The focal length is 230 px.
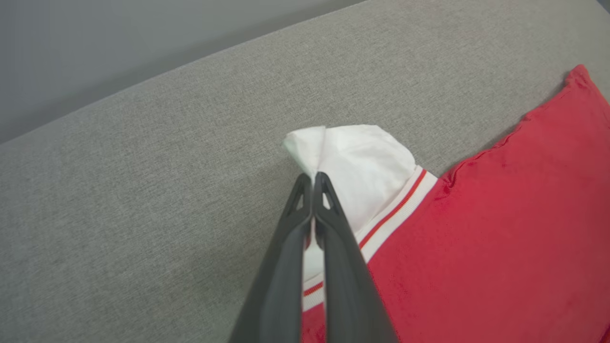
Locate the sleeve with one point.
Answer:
(362, 161)

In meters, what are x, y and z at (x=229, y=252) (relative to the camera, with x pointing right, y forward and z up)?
(-0.051, 0.156, -0.061)

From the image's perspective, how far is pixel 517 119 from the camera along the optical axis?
0.223 meters

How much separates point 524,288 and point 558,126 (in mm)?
168

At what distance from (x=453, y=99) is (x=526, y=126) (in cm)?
7.2

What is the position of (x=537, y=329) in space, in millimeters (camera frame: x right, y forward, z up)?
(180, 165, -129)

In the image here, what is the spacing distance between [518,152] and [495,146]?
2.3cm

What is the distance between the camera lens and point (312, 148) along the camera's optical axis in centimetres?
10.5

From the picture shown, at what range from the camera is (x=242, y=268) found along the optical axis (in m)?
0.154

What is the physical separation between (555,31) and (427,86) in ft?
0.818

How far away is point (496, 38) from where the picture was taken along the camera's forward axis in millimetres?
264

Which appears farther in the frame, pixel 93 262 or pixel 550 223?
pixel 550 223

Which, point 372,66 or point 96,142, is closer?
point 96,142

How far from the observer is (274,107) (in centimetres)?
19.9

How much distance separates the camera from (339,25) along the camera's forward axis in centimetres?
25.2

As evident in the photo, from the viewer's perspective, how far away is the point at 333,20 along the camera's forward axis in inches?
9.97

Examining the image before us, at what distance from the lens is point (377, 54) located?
9.23 inches

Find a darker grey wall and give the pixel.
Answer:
(95,47)
